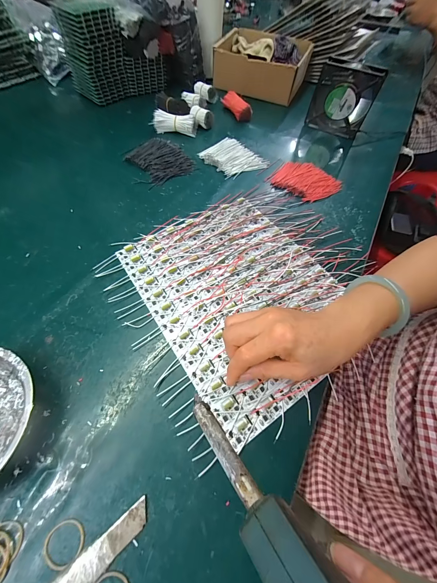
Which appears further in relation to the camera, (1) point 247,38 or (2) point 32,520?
(1) point 247,38

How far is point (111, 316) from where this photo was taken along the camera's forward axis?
11.91 inches

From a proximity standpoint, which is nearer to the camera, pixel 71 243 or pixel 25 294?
pixel 25 294

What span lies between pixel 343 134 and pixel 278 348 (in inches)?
23.00

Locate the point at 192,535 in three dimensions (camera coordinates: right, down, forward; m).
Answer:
(-0.023, 0.203, 0.216)

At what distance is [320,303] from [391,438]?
177 mm

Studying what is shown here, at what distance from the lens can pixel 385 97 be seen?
87.3 cm

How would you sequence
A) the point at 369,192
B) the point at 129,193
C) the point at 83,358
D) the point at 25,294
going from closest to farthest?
the point at 83,358
the point at 25,294
the point at 129,193
the point at 369,192

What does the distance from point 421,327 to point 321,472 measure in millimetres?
233

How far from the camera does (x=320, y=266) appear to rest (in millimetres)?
369

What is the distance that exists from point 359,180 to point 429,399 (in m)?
0.410

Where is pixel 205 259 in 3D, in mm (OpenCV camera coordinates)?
(-20, -47, 355)

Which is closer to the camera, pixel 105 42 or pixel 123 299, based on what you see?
pixel 123 299

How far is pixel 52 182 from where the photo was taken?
41.6 cm

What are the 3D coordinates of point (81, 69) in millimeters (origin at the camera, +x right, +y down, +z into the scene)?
(-298, -483, 502)

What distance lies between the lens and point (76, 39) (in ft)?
1.501

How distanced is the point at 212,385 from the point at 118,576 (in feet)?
0.522

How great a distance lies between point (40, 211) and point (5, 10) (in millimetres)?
519

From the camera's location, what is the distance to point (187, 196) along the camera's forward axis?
1.422ft

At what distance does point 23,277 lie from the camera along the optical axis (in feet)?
1.032

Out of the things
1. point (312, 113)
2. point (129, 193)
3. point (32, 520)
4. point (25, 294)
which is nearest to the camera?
point (32, 520)

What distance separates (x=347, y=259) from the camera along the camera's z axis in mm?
383

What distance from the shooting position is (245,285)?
1.121 ft
